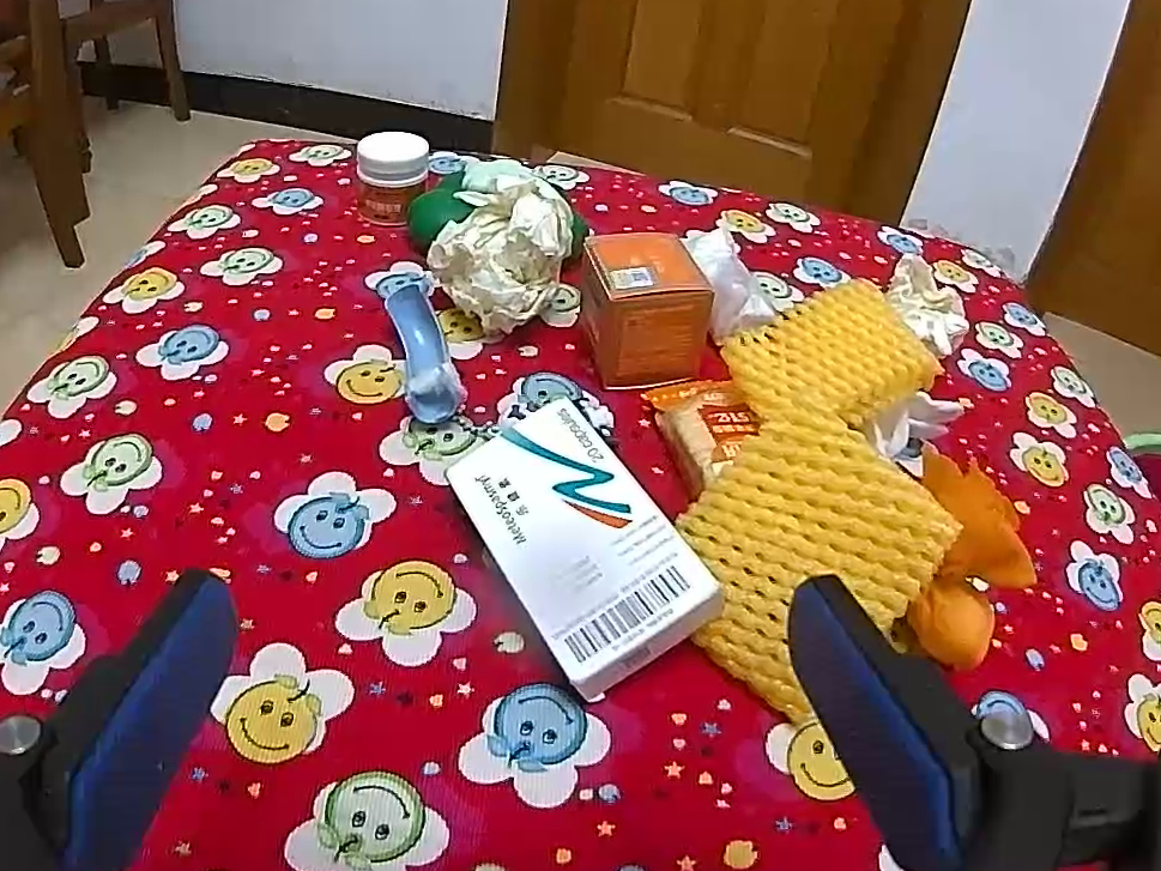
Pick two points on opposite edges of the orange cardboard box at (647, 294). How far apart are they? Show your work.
True span ≈ 6.4 cm
Endpoints: (644, 233), (653, 385)
Span in the image = √((653 − 644)² + (385 − 233)²) = 152 px
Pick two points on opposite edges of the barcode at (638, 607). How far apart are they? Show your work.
True span ≈ 3.7 cm
Endpoints: (569, 653), (684, 578)
Span in the image = √((684 − 569)² + (653 − 578)²) = 137 px
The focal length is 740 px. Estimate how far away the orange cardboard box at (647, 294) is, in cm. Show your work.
Depth = focal length × true span ÷ span in the image = 740 × 6.4 ÷ 152 = 31.2 cm
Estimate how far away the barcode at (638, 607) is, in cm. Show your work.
Depth = focal length × true span ÷ span in the image = 740 × 3.7 ÷ 137 = 20.0 cm
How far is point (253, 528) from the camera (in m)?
0.235
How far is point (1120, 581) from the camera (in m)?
0.239
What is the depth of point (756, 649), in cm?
19.6
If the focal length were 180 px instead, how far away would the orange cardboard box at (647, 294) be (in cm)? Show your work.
Depth = focal length × true span ÷ span in the image = 180 × 6.4 ÷ 152 = 7.6 cm
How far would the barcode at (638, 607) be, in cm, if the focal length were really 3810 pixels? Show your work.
Depth = focal length × true span ÷ span in the image = 3810 × 3.7 ÷ 137 = 102.9 cm
